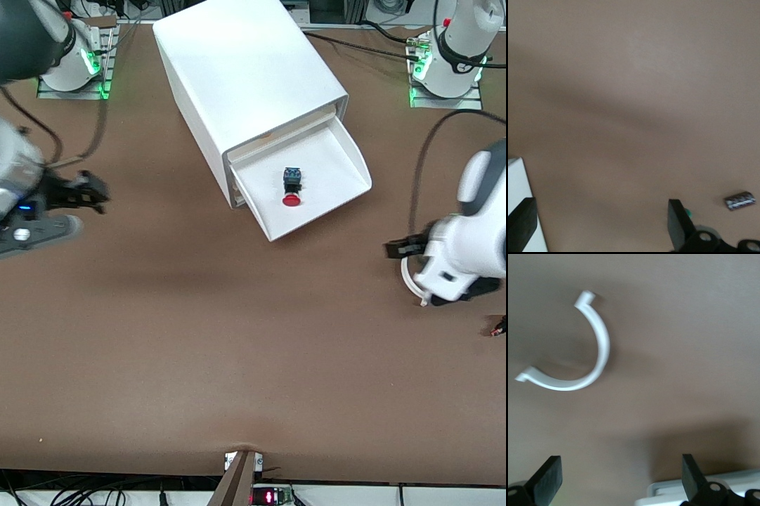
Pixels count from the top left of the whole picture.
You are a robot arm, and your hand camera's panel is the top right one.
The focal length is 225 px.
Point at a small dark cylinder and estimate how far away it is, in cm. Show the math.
Position in the image: (739, 200)
Endpoints: (725, 204), (753, 196)
Size in the image = sqrt((753 - 725)**2 + (204 - 196)**2) = 29 px
True size ~ 6.9 cm
Depth = focal length * true size / size in the image = 225 * 6.9 / 29 = 53.5 cm
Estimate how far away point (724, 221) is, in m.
0.570
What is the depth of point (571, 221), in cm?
60.1
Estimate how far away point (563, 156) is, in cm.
56.6
